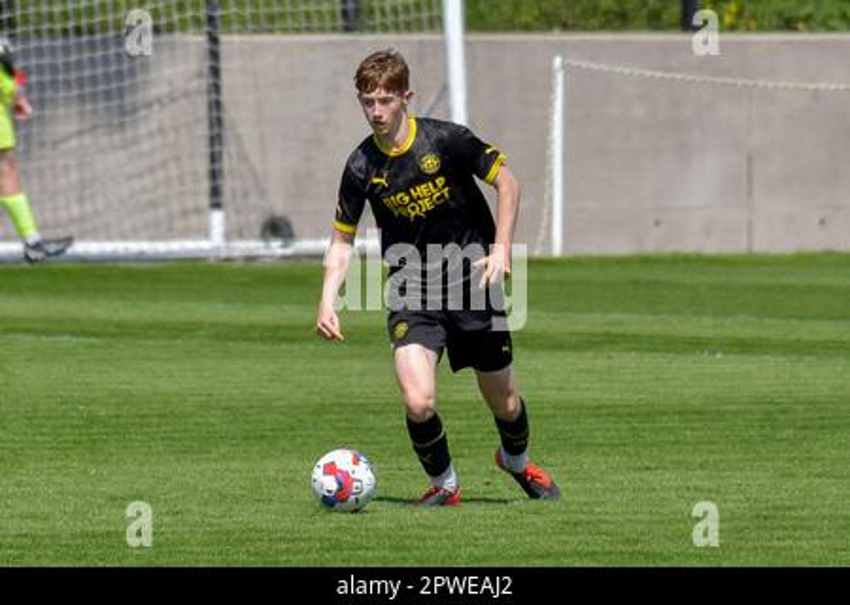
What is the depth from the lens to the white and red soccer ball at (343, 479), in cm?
1781.2
